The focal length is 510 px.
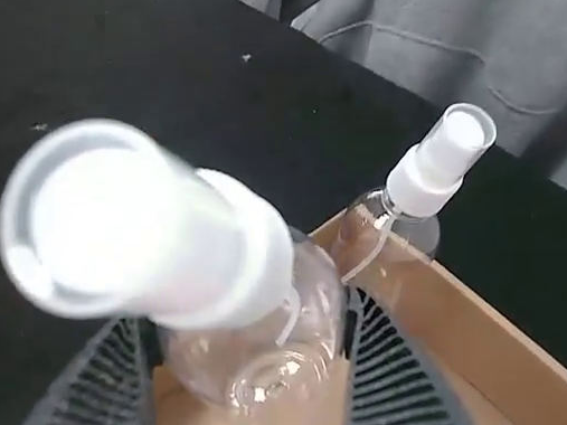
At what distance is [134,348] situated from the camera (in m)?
0.10

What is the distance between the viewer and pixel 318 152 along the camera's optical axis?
36.7cm

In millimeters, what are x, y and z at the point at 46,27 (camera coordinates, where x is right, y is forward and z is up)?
(-190, 411, 149)

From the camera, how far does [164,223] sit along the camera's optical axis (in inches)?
2.49

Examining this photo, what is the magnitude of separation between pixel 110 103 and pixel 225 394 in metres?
0.31

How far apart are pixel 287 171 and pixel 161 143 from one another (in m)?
0.09

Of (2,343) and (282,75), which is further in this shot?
(282,75)

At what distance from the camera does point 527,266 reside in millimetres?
322

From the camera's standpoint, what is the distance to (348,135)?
382 mm

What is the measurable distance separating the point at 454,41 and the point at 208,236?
22.15 inches

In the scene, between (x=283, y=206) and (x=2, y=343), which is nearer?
(x=2, y=343)

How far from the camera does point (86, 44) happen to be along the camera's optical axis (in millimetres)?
407

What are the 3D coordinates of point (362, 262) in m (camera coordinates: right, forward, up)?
(0.034, 0.215, -0.021)

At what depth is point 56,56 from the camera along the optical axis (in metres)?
0.39

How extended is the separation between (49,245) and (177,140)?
30.0cm

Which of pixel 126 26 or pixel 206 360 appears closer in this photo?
pixel 206 360

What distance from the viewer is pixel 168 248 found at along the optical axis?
0.06 m
